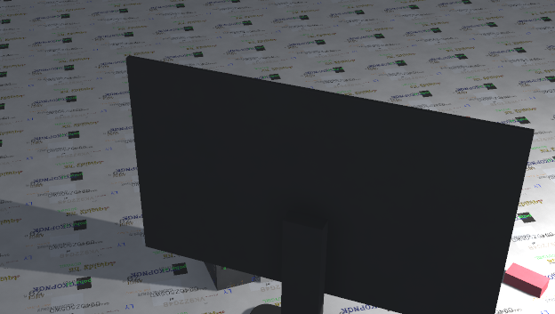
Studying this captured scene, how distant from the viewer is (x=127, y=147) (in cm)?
173.6

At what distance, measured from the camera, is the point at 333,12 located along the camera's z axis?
2341 mm

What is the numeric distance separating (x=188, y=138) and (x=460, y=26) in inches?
53.88

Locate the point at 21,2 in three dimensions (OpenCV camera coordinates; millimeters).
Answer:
(-751, -454, 2389)

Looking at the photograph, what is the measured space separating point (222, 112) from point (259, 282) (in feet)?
1.420

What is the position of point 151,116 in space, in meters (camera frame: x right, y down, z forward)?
(-0.169, -0.054, 1.095)

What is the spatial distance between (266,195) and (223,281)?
316 millimetres

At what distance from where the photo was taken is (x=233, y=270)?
4.443ft

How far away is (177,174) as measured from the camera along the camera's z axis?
1133mm

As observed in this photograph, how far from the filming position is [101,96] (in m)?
1.920

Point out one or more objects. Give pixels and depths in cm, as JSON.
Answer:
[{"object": "block", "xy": [526, 280], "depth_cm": 136.5}, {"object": "monitor", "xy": [325, 209], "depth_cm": 107.2}]

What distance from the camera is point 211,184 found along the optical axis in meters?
1.120

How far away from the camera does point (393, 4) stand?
2386 millimetres

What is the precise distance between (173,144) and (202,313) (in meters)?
0.346

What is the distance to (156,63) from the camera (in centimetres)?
104.6
